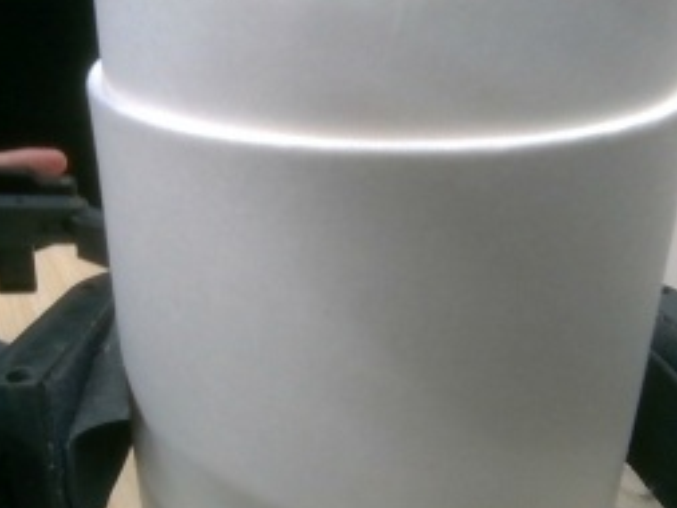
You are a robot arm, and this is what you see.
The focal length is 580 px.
camera-to-cup @ (400, 271) distance (meters) ... 0.047
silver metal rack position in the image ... can't see any silver metal rack
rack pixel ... rack not visible
